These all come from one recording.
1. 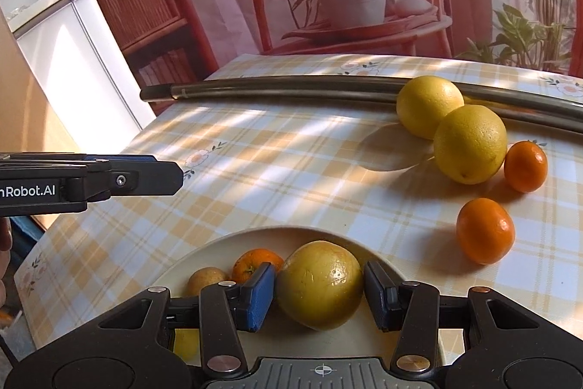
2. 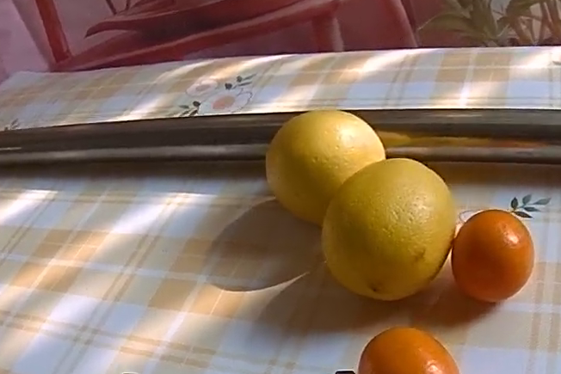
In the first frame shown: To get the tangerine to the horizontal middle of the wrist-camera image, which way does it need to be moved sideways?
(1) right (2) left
2
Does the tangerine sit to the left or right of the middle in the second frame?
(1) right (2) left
1
